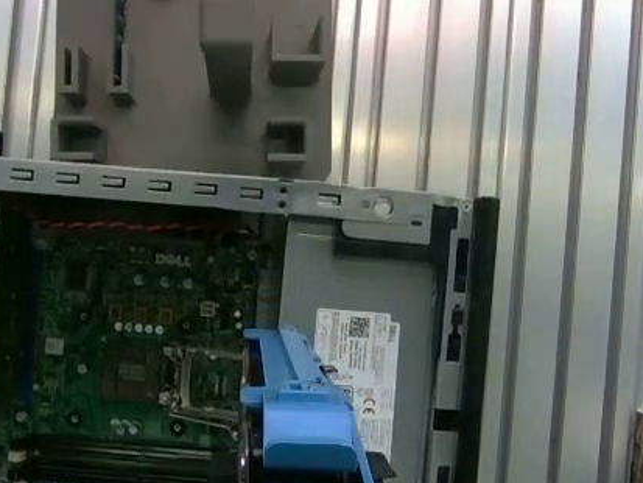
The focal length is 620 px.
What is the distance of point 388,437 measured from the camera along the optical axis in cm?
31.4

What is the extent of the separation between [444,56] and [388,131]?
0.07m

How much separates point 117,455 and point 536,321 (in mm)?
330

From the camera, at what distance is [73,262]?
43.2 cm

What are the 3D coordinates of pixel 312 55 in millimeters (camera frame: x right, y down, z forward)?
(-7, -130, 433)

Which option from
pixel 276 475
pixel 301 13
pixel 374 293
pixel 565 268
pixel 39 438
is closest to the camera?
pixel 276 475

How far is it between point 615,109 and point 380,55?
189 mm

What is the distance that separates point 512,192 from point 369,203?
22.9 cm

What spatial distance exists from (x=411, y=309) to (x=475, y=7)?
290mm

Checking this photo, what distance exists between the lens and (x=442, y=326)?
1.022 ft

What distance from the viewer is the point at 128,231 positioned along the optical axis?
17.24 inches

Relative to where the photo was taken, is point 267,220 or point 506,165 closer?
point 267,220

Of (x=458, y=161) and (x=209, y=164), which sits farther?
(x=458, y=161)

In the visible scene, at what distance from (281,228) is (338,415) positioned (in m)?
0.20

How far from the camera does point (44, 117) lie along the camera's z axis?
1.479ft

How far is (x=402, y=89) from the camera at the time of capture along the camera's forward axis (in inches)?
19.16

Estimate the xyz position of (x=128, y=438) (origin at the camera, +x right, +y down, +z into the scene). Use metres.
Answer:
(-0.140, 0.143, 0.435)

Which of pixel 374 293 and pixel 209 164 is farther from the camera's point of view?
pixel 209 164

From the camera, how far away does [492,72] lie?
49.6 centimetres

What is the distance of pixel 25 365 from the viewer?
424 mm

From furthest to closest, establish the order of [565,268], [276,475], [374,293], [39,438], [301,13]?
[565,268] > [301,13] > [39,438] > [374,293] > [276,475]

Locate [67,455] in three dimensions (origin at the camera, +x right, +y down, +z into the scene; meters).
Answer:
(-0.181, 0.153, 0.423)

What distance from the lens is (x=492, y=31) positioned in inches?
19.58
